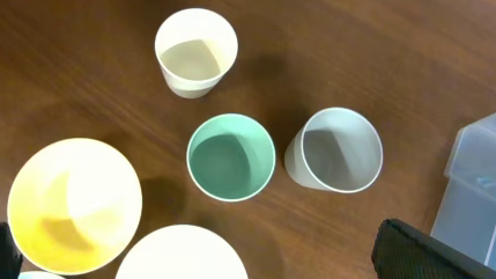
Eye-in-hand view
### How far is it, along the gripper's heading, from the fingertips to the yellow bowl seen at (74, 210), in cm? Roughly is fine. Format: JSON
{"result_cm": 23}

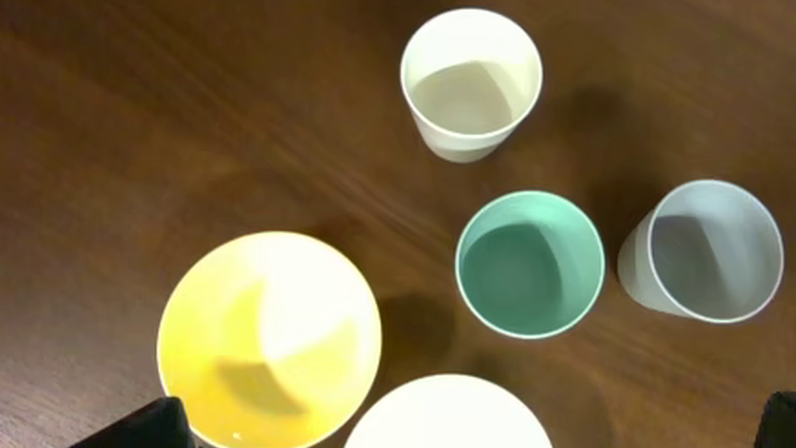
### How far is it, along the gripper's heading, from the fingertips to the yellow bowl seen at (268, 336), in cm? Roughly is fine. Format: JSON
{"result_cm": 23}

